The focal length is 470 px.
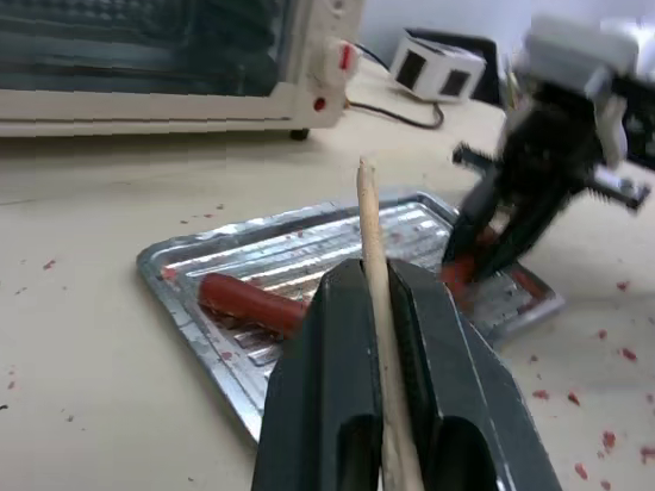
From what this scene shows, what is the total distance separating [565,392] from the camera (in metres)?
0.223

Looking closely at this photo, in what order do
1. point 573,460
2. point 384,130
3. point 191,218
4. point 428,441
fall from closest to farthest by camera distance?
1. point 428,441
2. point 573,460
3. point 191,218
4. point 384,130

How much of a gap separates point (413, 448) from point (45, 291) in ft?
0.644

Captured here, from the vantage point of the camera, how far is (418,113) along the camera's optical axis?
0.634 m

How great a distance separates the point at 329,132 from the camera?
1.592 ft

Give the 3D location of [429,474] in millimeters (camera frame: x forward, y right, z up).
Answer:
(61, 13, -30)

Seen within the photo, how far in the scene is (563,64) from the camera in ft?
0.689

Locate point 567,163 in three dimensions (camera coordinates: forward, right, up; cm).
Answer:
(24.1, 12.6, 4.3)

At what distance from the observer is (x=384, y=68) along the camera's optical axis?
2.799 ft

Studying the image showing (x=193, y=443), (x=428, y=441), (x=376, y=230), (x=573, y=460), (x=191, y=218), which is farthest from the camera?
(x=191, y=218)

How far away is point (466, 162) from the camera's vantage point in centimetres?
29.1

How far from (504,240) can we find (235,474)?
17.1cm

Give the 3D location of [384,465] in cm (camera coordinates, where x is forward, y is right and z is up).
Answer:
(6.5, 0.8, -3.1)

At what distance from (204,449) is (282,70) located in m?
0.294

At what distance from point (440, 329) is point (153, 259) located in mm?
193

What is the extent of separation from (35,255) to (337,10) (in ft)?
0.923

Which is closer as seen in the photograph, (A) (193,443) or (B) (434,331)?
(B) (434,331)

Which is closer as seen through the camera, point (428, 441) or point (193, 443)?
point (428, 441)

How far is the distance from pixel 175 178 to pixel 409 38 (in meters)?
0.521

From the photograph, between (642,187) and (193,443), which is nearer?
(193,443)

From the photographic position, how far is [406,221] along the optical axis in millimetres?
345

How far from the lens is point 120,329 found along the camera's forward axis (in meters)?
0.194

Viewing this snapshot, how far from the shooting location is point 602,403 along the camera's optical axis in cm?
22.3
